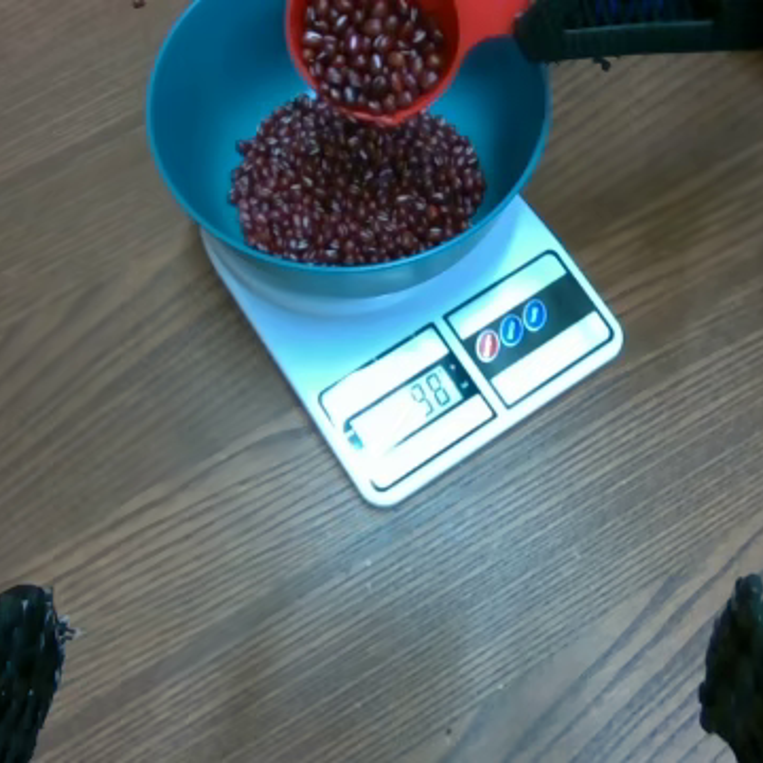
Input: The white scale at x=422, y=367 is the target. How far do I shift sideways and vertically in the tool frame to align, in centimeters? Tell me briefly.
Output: Move the gripper 1.4 centimeters right and 6.8 centimeters down.
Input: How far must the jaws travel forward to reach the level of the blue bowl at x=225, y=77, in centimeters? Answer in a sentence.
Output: The axial distance from the jaws to the blue bowl at x=225, y=77 is 27.8 centimeters.
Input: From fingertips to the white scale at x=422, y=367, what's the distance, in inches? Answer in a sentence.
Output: The white scale at x=422, y=367 is located 9.5 inches from the end effector's fingertips.
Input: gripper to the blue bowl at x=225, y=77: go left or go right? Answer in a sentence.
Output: Relative to the gripper, the blue bowl at x=225, y=77 is on the left.
